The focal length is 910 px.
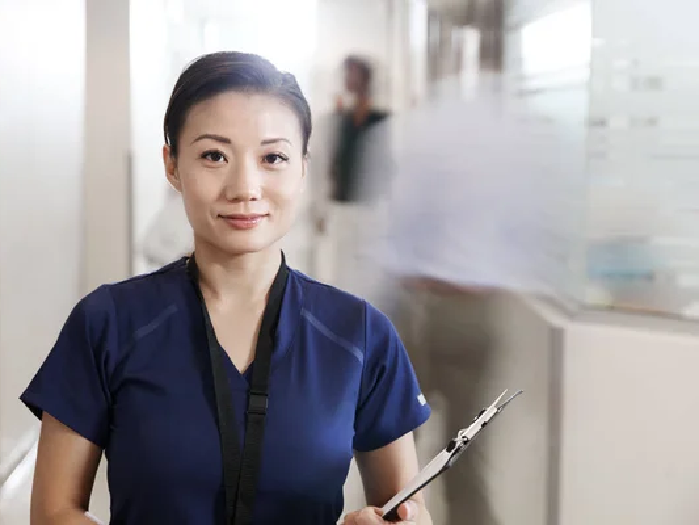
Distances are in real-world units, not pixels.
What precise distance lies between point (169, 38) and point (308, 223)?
36 centimetres

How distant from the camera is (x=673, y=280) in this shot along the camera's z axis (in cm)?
150

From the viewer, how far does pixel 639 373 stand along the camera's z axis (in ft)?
4.87

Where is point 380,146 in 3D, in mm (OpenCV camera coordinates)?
(52, -193, 1503)

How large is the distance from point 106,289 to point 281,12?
0.66 m

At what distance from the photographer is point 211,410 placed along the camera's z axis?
89 cm

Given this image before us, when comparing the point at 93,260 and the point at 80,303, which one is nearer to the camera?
the point at 80,303

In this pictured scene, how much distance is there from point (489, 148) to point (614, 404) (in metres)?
0.47

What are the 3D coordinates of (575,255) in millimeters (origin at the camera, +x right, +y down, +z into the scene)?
(379, -12, 1519)

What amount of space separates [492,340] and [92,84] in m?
0.78

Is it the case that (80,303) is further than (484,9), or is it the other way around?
(484,9)

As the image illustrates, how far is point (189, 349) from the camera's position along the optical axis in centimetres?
93

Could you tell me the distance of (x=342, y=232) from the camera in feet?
4.91

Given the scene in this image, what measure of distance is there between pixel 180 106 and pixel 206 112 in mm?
35

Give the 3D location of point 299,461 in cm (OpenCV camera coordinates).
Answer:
(-5, 20, 89)

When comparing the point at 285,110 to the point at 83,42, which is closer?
the point at 285,110

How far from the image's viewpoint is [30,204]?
6.18ft

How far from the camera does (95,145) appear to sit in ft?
4.74

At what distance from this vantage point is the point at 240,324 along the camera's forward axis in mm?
952

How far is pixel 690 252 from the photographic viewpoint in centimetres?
148

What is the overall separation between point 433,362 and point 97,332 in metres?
0.78
